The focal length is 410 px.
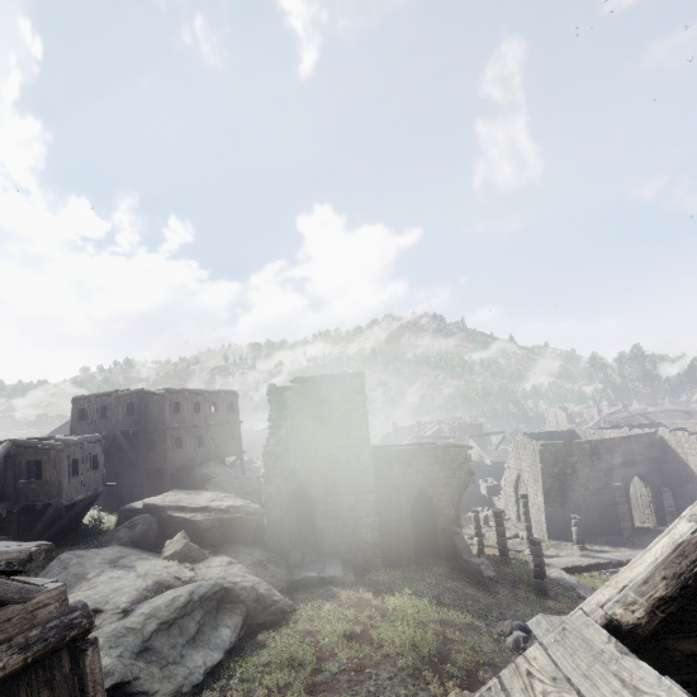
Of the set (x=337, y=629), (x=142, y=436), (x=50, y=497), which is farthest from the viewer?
(x=142, y=436)

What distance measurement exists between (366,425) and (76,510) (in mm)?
16804

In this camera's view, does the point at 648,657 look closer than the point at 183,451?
Yes

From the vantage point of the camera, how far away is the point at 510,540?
30148mm

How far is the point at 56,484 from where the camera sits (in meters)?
19.6

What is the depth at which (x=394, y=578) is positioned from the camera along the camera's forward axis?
19.2 metres

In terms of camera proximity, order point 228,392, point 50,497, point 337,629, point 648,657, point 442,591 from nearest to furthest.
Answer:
point 648,657 < point 337,629 < point 442,591 < point 50,497 < point 228,392

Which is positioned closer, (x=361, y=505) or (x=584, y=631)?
(x=584, y=631)

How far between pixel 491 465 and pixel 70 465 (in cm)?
4109

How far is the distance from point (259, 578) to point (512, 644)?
32.3 ft

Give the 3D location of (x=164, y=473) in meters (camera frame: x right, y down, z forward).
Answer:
(-13.55, 9.35, 29.17)

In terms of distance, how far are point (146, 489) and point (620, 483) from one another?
111 feet

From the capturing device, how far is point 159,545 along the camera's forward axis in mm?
19853

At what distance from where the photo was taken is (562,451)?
31.3 metres

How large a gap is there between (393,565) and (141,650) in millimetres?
14589

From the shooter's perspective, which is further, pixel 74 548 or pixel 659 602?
pixel 74 548

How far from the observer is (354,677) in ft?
36.4

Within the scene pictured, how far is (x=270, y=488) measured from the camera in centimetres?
2170

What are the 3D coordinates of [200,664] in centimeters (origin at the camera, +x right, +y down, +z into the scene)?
(-428, 920, 1145)

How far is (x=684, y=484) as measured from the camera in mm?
30515

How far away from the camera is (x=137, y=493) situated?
29424 millimetres

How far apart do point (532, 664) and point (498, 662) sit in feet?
41.2

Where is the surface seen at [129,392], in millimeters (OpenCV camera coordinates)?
(-16574, 3526, 30108)
